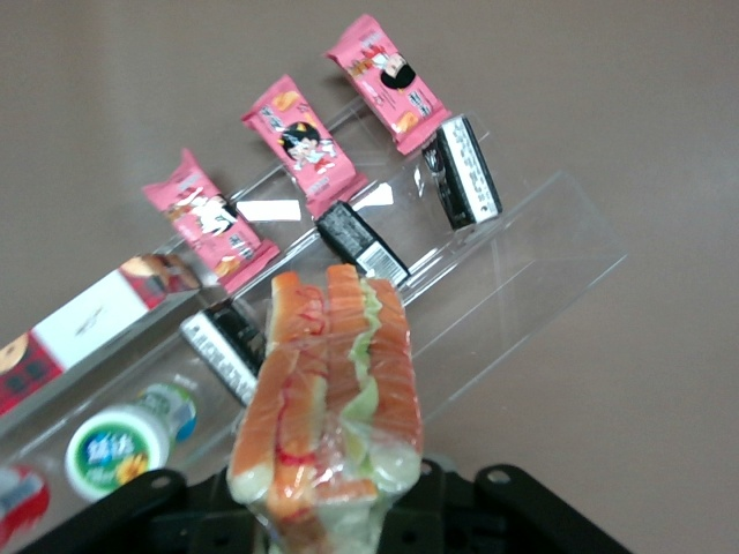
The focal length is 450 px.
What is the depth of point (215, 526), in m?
0.08
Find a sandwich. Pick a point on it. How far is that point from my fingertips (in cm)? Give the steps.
Where the fingertips would meet: pixel (346, 430), depth ~ 15.5 cm
Sandwich: pixel (329, 404), depth ~ 10.1 cm
Forward = object depth - fingertip depth = 10.1 - 15.5 = -5.4 cm
Right of the fingertips ~ 0.0 cm
Down from the fingertips ~ -2.5 cm
Total distance = sqrt(forward**2 + right**2 + down**2) = sqrt((-5.4)**2 + 0.0**2 + (-2.5)**2) = 6.0 cm
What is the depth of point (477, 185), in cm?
31.2
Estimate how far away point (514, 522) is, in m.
0.09
